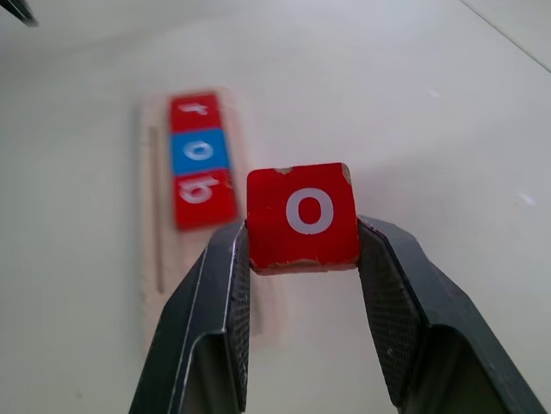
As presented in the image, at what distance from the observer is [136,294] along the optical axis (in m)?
0.162

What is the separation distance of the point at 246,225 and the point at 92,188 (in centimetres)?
13.4

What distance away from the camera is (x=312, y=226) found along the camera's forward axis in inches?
3.83

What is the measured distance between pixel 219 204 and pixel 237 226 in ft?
0.285

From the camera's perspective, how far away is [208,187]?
0.184 metres

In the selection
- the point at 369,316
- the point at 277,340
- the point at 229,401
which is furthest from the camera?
the point at 277,340

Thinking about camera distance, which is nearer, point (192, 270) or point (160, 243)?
point (192, 270)

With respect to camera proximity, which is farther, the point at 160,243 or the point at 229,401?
the point at 160,243

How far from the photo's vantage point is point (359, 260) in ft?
0.309

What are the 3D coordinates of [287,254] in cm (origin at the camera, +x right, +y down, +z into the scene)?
(0.4, 1.3, 9.5)

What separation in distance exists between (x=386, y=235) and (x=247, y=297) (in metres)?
0.037

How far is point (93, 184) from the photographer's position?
0.195m

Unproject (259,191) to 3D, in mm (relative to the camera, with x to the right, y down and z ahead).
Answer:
(-4, -5, 104)

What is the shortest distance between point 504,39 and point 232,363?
310mm

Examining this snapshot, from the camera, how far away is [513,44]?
0.254 metres

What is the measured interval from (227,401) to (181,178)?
0.139 m

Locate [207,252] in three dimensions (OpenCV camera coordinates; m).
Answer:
(-0.015, 0.011, 0.079)

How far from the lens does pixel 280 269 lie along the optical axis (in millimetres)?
95

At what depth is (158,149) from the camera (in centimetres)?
20.5

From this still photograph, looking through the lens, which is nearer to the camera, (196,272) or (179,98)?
(196,272)

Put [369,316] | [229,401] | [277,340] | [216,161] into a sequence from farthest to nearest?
1. [216,161]
2. [277,340]
3. [369,316]
4. [229,401]

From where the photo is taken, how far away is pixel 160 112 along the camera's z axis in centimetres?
22.0
